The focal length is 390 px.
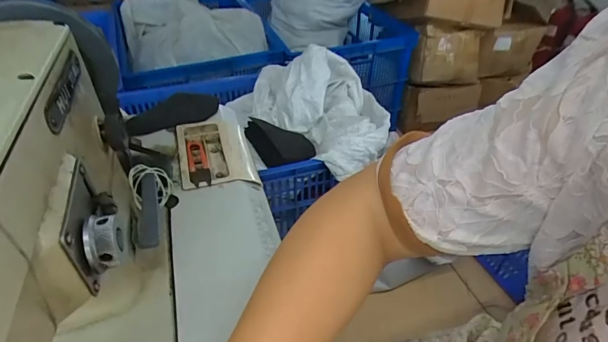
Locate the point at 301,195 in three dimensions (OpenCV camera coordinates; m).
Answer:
(-0.005, 0.052, 0.818)

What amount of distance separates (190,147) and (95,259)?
1.093ft

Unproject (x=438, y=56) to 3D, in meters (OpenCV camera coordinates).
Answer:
(0.546, -0.464, 1.565)

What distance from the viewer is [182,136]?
0.58 m

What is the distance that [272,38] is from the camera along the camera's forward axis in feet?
4.31

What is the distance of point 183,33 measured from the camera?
4.249 feet

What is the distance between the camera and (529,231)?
26.5cm

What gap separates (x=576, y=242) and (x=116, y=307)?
1.266 feet

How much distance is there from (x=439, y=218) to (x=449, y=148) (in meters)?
0.05

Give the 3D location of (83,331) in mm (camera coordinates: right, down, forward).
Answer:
(-201, 147, 353)

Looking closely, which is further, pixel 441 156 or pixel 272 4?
pixel 272 4

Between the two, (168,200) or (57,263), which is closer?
(57,263)

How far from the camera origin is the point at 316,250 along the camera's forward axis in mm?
298

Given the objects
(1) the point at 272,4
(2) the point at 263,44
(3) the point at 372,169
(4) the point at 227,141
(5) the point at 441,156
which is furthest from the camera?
(1) the point at 272,4

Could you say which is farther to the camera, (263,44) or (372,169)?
(263,44)

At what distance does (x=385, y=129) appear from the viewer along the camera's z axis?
0.81m

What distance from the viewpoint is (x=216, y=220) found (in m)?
0.45

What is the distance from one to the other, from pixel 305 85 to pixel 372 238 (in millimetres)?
567

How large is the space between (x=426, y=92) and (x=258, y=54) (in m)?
0.73

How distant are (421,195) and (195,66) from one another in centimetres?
110.7

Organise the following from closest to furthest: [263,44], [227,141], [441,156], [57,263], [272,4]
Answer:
[57,263] → [441,156] → [227,141] → [263,44] → [272,4]

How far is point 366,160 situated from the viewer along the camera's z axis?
78.0 cm

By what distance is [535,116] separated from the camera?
229 mm
